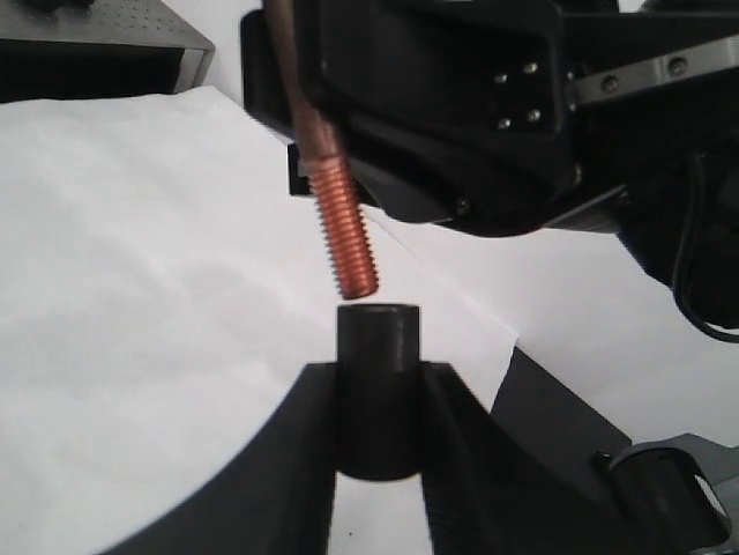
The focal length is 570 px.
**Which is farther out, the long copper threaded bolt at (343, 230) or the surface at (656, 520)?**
surface at (656, 520)

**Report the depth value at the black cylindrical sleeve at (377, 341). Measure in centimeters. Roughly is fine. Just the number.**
11

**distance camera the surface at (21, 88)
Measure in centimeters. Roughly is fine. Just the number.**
60

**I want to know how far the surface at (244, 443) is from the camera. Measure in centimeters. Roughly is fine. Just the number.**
42

